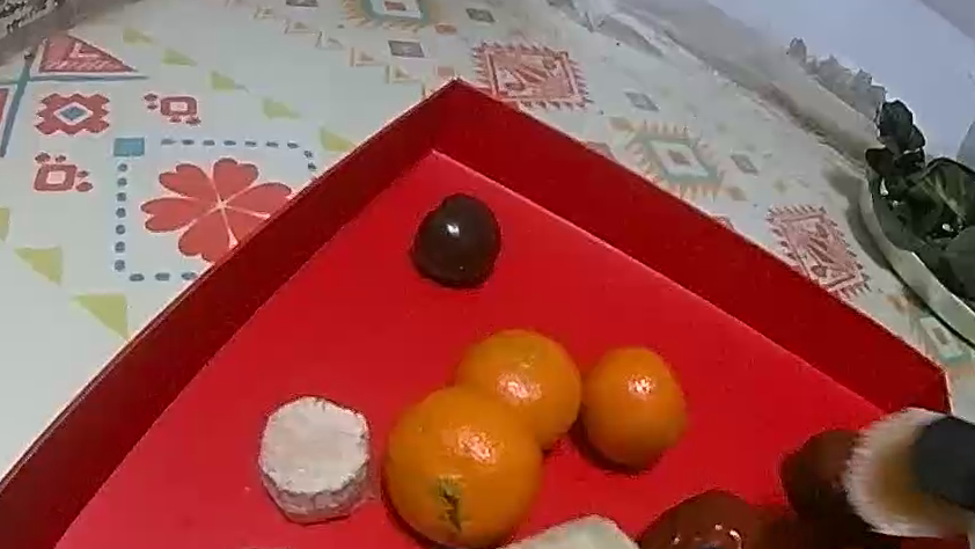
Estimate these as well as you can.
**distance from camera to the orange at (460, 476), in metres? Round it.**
0.15 m.

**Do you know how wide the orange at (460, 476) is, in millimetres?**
35 mm.

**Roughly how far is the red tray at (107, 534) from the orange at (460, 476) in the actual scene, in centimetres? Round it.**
8 cm.

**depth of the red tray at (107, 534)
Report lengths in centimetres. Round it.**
13 cm.

